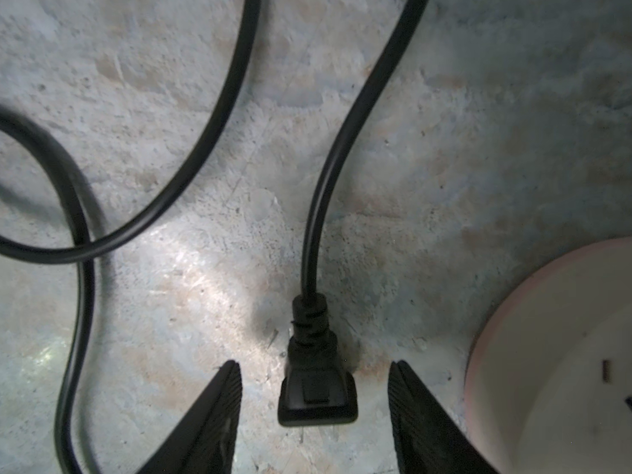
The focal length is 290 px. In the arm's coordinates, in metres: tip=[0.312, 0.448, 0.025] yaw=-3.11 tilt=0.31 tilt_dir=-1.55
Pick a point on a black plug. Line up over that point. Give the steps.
Black plug: pixel (318, 391)
Going straight down, the gripper lands at: (311, 379)
Error right in the image ≈ 0.002 m
Error up in the image ≈ -0.001 m
Image right, in the arm's axes = (cos(yaw), sin(yaw)) = (cos(-3.11), sin(-3.11)) = (-1.000, -0.032)
Image up, in the arm's axes = (-sin(yaw), cos(yaw)) = (0.032, -1.000)
Move = error right × image right + error up × image up = 0.002 × (-1.000, -0.032) + (-0.001) × (0.032, -1.000) = (-0.002, 0.001) m
Goal = tip + move = (0.312, 0.448) + (-0.002, 0.001) = (0.310, 0.449) m
Distance to move = √((-0.002)² + 0.001²) = 0.002 m
Lined up to begin with (within 0.02 m)? 0.002 < 0.02, so yes
